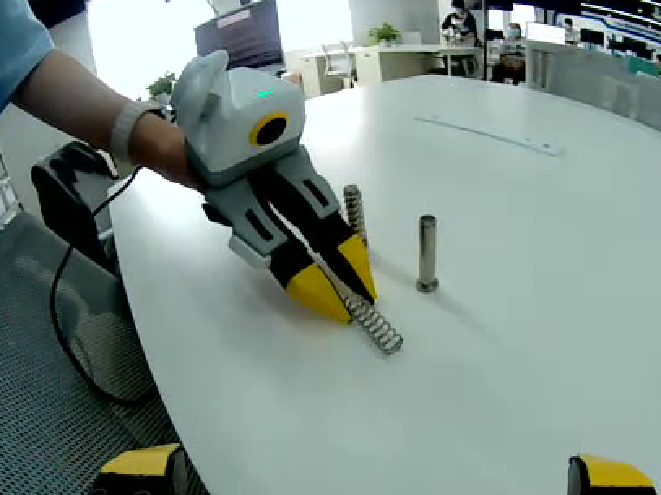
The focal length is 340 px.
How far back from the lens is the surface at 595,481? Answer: approx. 0.059 m
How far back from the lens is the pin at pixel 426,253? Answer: approx. 0.230 m
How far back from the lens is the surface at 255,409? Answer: approx. 0.190 m
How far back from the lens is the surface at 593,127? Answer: approx. 0.565 m
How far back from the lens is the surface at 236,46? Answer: approx. 0.935 m
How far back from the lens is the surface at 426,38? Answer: approx. 4.476 m
